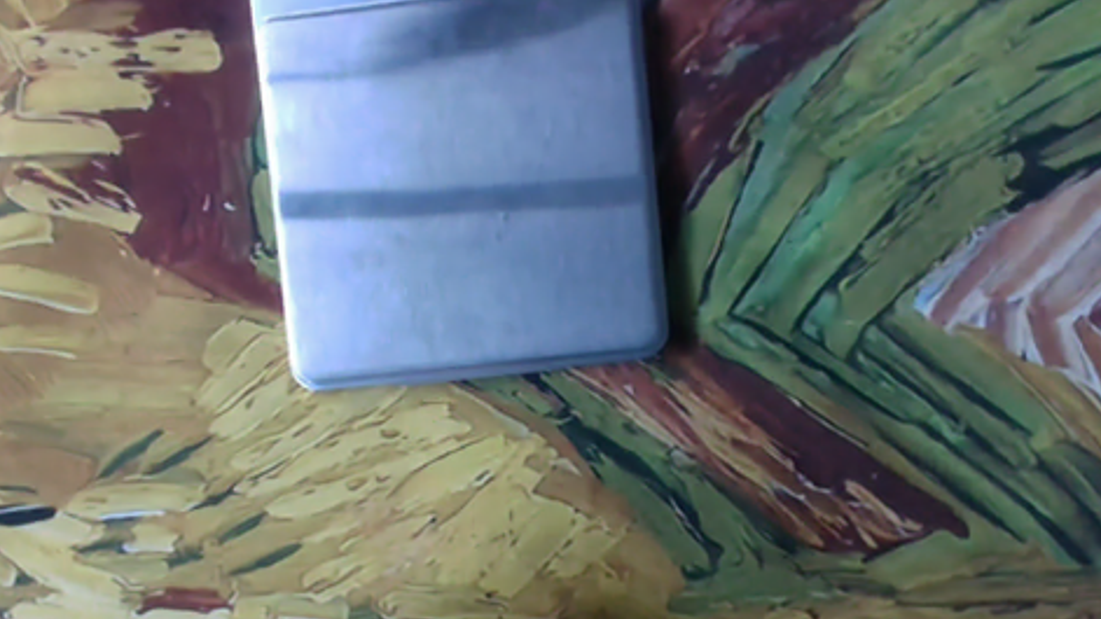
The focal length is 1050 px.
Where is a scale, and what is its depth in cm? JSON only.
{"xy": [464, 181], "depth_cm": 27.4}
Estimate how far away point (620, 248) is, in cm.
27.1
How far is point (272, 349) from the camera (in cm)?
29.5
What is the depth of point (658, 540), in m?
0.284
